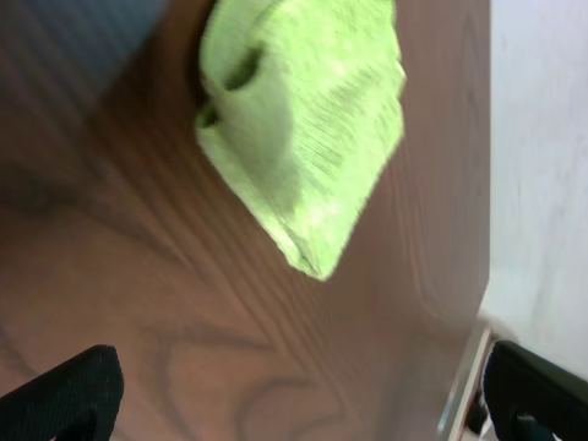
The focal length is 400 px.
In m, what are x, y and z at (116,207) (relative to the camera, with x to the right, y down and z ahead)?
(-0.071, -0.005, 0.159)

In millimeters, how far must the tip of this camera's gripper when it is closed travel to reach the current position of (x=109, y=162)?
107

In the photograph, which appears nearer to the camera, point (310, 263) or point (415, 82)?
point (310, 263)

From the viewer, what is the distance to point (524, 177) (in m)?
0.752

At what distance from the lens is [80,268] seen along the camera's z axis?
6.00 inches

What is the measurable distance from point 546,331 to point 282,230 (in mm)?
1243

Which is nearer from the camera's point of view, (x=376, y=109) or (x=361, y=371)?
(x=376, y=109)

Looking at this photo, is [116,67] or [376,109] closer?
[116,67]

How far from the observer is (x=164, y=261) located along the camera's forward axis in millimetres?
184

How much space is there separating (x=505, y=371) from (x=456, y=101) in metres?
0.454

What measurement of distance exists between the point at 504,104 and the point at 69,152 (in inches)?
27.17

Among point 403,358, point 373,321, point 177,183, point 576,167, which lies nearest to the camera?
point 177,183

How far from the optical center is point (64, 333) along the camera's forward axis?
6.02 inches

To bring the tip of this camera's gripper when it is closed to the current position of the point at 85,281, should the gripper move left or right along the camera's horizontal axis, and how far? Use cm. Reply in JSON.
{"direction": "left", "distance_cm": 8.1}

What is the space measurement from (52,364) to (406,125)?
0.326 meters

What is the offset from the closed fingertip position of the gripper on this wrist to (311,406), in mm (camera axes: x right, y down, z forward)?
(16, 127, 248)

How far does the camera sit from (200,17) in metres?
0.170

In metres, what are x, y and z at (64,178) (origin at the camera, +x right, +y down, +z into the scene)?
(-0.081, -0.015, 0.140)

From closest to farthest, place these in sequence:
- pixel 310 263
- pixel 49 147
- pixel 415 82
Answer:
pixel 49 147
pixel 310 263
pixel 415 82

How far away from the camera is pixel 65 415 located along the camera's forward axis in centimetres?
7.7

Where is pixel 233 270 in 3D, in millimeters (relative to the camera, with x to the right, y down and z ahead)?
(-34, 28, 223)

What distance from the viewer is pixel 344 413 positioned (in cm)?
40.8

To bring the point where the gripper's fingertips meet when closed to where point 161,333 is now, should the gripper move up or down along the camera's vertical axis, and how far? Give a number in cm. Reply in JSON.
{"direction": "down", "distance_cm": 2.1}

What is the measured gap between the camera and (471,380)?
3.764ft

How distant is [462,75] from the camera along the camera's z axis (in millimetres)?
470

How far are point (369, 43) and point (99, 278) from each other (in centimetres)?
19.0

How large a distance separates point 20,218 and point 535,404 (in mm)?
152
